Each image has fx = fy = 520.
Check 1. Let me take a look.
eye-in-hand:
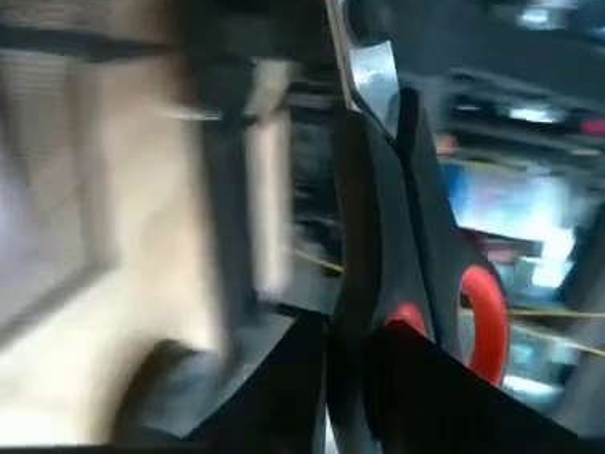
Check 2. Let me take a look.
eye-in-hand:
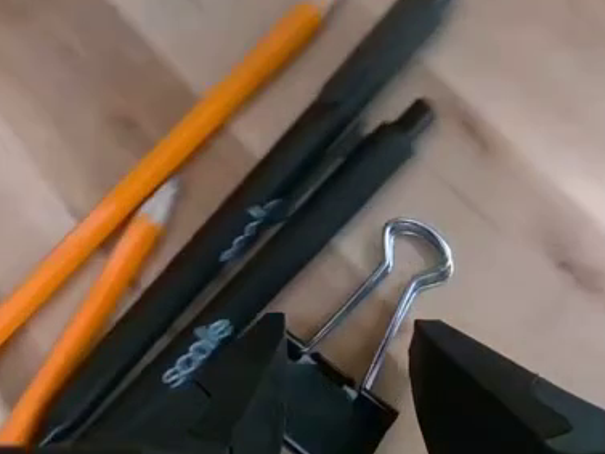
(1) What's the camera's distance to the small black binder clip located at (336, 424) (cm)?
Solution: Roughly 10.9 centimetres
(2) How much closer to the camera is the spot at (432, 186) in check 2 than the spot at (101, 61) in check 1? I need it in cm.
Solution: 17.4 centimetres
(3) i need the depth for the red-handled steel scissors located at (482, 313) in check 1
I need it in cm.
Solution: Roughly 13.0 centimetres
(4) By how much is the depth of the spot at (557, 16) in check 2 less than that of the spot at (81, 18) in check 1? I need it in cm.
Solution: 15.0 centimetres
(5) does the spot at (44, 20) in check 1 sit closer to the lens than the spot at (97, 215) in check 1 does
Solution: Yes
